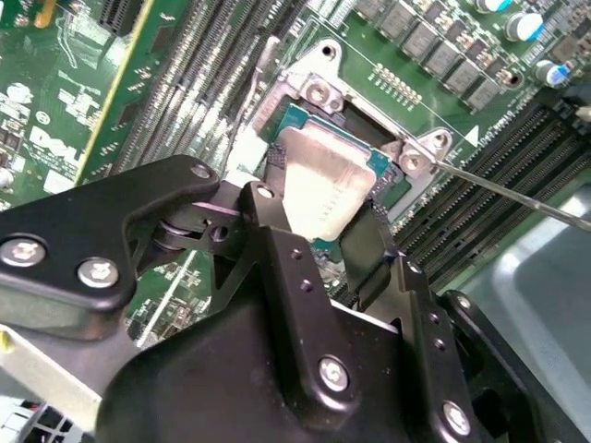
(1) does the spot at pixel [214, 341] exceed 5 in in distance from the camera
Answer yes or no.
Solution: No
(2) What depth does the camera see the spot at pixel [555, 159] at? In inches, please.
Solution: The distance from the camera to the spot at pixel [555, 159] is 5.7 in.
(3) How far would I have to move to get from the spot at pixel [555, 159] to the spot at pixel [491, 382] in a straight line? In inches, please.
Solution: The spot at pixel [491, 382] lies at a distance from the spot at pixel [555, 159] of about 3.8 in.
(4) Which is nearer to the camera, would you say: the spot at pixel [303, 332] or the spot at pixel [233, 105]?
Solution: Comparing the spot at pixel [303, 332] with the spot at pixel [233, 105], the nearer to the camera is the spot at pixel [303, 332].
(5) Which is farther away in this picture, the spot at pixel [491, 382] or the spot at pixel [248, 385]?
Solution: Of the spot at pixel [491, 382] and the spot at pixel [248, 385], the more distant from the viewpoint is the spot at pixel [491, 382].
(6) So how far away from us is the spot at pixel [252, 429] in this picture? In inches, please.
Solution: The spot at pixel [252, 429] is at a depth of 2.2 in.
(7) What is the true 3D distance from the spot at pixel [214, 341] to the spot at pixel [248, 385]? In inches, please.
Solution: The real-world distance between the spot at pixel [214, 341] and the spot at pixel [248, 385] is approximately 0.4 in.
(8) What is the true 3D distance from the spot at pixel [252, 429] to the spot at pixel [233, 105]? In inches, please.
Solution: The direct distance between the spot at pixel [252, 429] and the spot at pixel [233, 105] works out to 4.6 in.
